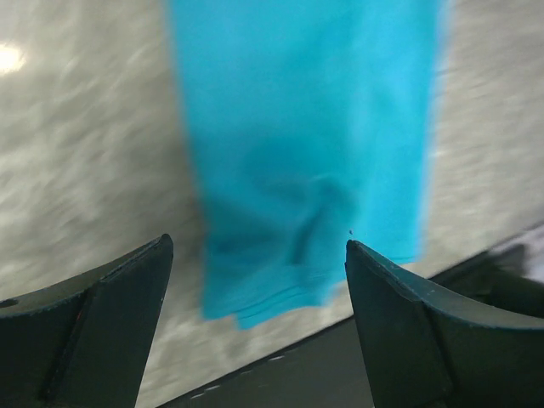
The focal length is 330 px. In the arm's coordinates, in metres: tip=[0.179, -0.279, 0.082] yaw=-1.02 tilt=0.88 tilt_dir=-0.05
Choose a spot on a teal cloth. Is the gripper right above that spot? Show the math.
Teal cloth: at (307, 98)
Going straight down, the gripper lands at: (202, 217)
Offset right in the picture ~ 0.072 m
Offset up in the picture ~ 0.075 m
Picture right, in the arm's axes = (cos(yaw), sin(yaw)) = (cos(-1.02), sin(-1.02)) = (0.523, -0.852)
Picture up, in the arm's axes = (-sin(yaw), cos(yaw)) = (0.852, 0.523)
Move = offset right * picture right + offset up * picture up = 0.072 * (0.523, -0.852) + 0.075 * (0.852, 0.523) = (0.102, -0.022) m
Goal = tip + move = (0.179, -0.279) + (0.102, -0.022) = (0.281, -0.301) m
Distance to move = sqrt(0.102**2 + (-0.022)**2) = 0.104 m
Lined up (within 0.02 m)? 0.104 >= 0.02, so no
